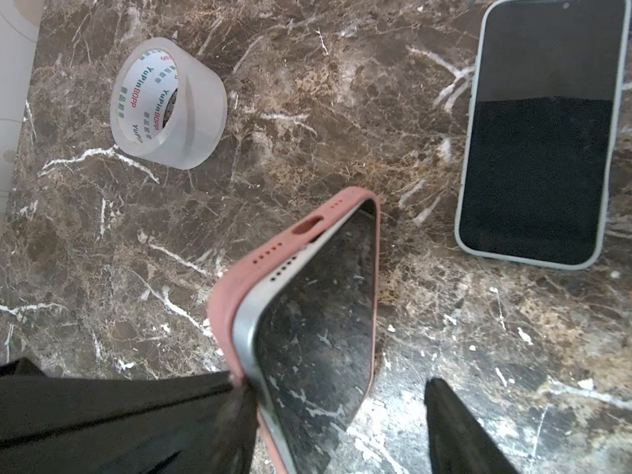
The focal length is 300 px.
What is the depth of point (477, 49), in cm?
20.3
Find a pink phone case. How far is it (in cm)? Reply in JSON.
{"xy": [259, 263], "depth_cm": 8.7}
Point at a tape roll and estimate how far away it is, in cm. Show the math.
Pixel: (150, 86)
Edges: (113, 87), (225, 118)
Apparent span = √((225 - 113)² + (118 - 87)²) = 116 px
Real span ≈ 10.5 cm
Depth = focal length × real span / apparent span = 300 × 10.5 / 116 = 27.2 cm
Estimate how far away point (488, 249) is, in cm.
18.4
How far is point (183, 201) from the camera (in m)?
0.298
